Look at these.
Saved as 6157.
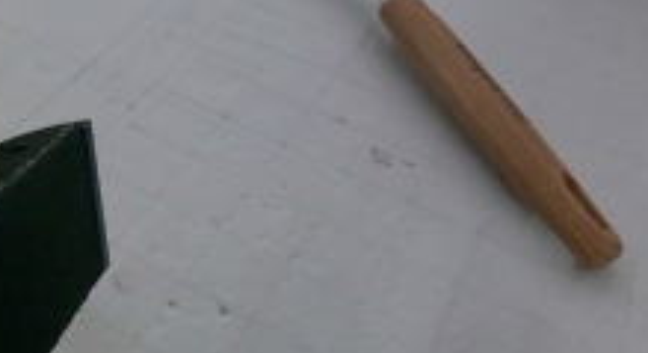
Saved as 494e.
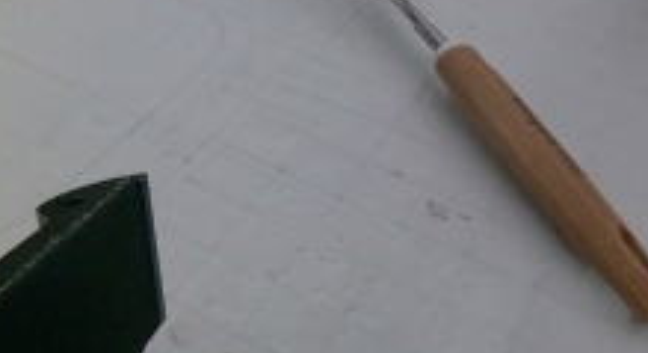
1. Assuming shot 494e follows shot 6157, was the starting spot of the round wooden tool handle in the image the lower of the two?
no
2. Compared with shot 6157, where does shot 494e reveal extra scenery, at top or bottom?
top
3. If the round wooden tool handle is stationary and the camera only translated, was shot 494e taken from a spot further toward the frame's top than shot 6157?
yes
